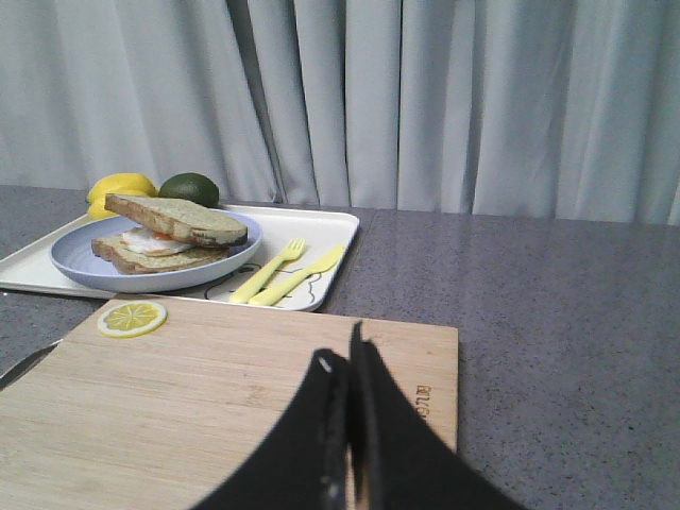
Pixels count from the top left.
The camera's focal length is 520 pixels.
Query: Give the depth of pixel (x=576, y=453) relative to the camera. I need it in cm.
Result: 34.7 cm
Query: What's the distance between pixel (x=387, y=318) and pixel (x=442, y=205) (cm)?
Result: 31.6 cm
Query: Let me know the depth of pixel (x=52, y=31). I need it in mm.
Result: 794 mm
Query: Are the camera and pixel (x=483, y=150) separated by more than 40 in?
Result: No
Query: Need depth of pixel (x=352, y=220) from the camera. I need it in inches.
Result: 27.8 in
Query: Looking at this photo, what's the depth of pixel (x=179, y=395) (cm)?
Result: 37.8 cm
